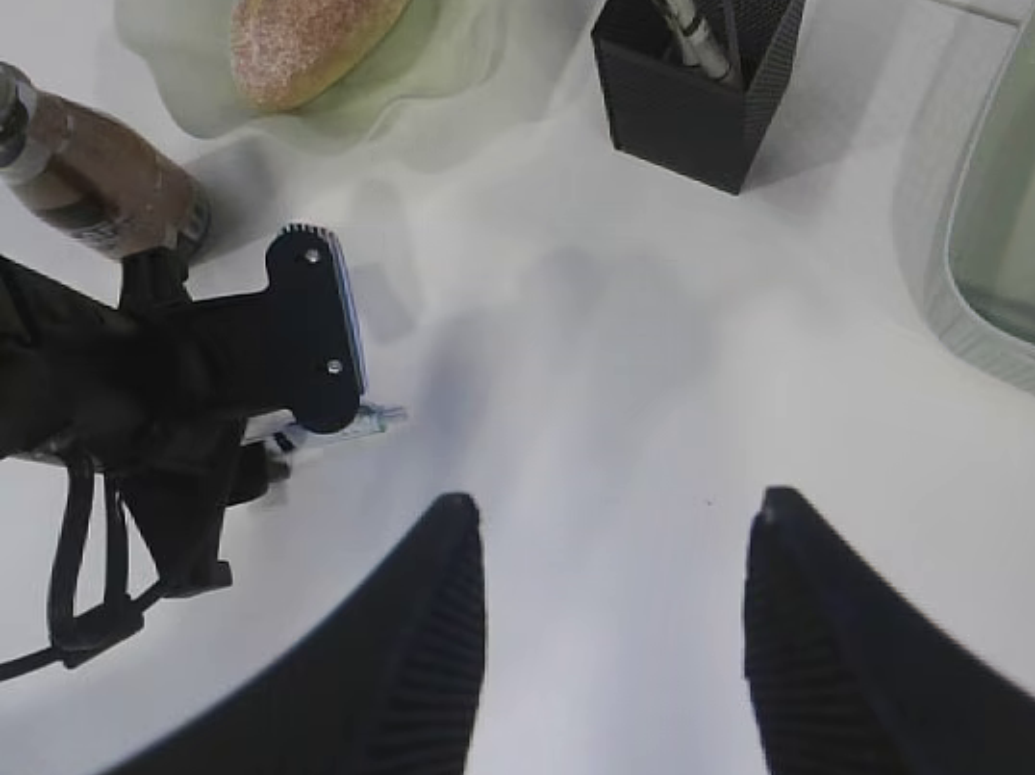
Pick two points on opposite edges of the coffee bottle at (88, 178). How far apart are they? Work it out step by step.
Real size ~ 5.7 cm
Endpoints: (61, 231), (118, 120)
Size in the image = sqrt((118 - 61)**2 + (231 - 120)**2) = 125 px
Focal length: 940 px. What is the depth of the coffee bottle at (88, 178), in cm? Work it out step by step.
Depth = focal length * real size / size in the image = 940 * 5.7 / 125 = 42.9 cm
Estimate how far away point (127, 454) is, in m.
0.30
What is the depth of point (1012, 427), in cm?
44.1
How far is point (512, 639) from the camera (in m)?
0.44
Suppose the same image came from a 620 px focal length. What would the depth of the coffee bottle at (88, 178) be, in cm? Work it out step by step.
Depth = focal length * real size / size in the image = 620 * 5.7 / 125 = 28.3 cm
